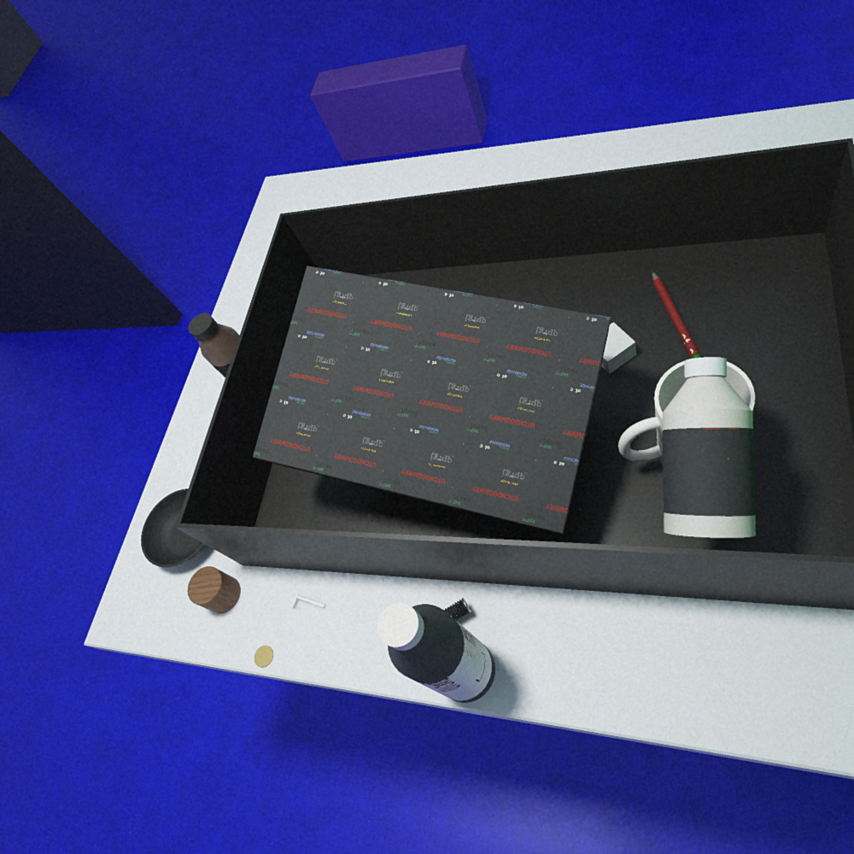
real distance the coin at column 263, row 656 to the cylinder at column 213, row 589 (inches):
3.3
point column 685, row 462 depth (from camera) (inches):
19.6
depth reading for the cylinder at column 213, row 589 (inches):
27.5
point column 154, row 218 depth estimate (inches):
85.9
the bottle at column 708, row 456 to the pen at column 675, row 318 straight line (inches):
10.5
